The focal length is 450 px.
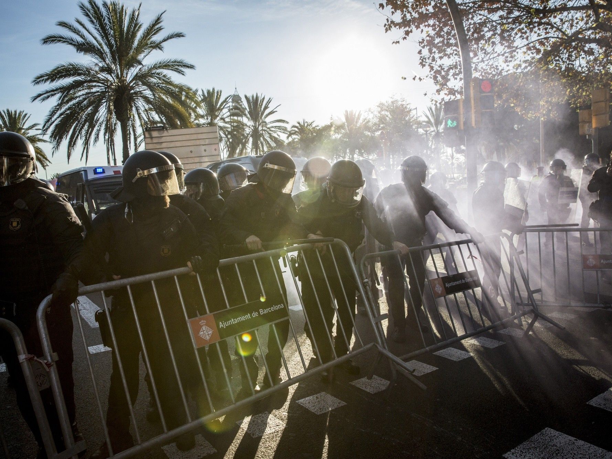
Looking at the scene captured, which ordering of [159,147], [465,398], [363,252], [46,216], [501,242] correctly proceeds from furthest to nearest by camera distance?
[159,147] > [363,252] > [501,242] > [465,398] > [46,216]

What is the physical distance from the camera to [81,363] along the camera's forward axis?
4942 millimetres

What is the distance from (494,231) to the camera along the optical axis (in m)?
6.26

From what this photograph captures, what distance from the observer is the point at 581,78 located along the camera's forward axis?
12.0 m

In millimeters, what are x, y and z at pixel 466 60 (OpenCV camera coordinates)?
(3486, -3681, 9929)

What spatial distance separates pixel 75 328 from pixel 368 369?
171 inches

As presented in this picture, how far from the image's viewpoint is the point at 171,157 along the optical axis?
171 inches

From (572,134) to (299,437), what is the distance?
37.0 m

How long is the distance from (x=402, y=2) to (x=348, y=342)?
34.2 feet

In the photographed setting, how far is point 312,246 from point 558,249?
8.20m

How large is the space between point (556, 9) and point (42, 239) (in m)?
11.8

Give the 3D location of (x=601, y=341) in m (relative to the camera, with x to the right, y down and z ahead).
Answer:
(2.90, 1.10, 4.52)

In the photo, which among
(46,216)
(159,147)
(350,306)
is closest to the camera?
(46,216)

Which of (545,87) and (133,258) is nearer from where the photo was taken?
(133,258)

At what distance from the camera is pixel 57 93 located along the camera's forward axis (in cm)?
1821

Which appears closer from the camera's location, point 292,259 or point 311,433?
point 311,433

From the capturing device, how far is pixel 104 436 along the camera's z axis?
10.6 feet

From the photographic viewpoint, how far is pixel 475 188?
35.5ft

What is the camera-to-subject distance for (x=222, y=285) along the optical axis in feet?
11.0

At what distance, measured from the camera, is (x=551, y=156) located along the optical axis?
35.2 m

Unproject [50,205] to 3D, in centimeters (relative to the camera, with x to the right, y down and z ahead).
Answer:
(-161, -15, 281)

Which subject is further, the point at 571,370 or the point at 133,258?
the point at 571,370

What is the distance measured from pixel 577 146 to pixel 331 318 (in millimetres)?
35922
